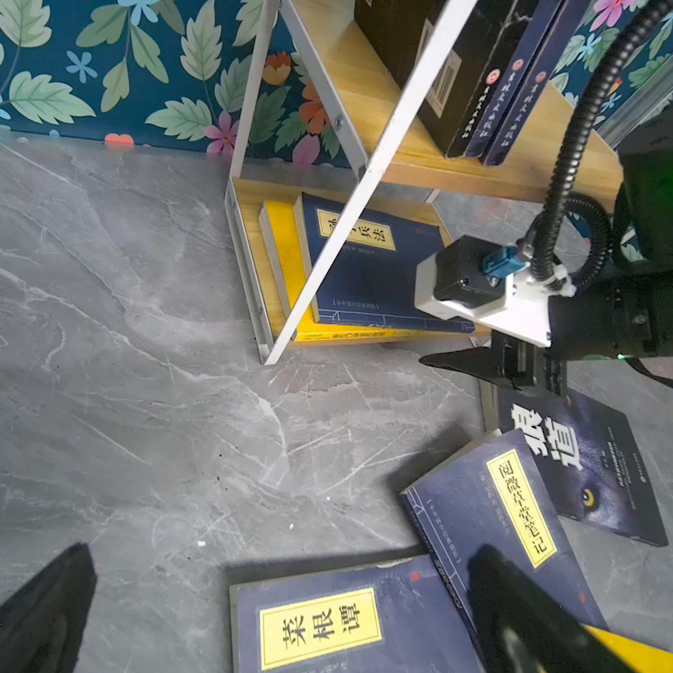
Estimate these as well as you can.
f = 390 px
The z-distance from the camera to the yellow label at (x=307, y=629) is 25.8 cm.
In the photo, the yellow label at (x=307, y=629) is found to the right of the gripper.
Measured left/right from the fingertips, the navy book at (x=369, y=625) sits 5.8 cm to the right.
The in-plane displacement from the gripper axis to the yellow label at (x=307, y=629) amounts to 1.4 cm to the right and 18.7 cm down.
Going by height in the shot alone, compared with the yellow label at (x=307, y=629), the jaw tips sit higher.
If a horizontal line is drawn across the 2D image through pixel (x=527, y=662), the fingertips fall above it.
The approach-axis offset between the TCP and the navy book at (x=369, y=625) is 9.9 cm.
